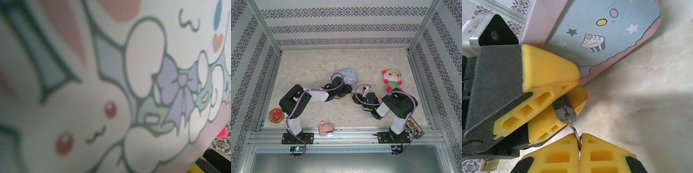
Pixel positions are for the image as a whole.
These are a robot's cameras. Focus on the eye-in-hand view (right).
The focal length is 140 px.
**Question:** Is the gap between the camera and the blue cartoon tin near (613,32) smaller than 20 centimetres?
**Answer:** Yep

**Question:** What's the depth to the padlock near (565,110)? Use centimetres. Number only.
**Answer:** 9.6

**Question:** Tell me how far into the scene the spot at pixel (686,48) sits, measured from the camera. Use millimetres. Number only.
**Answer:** 89

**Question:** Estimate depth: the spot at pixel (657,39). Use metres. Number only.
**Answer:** 0.107

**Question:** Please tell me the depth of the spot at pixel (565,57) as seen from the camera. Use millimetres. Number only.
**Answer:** 112

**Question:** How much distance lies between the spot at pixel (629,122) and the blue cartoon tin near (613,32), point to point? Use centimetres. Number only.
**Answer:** 6.7

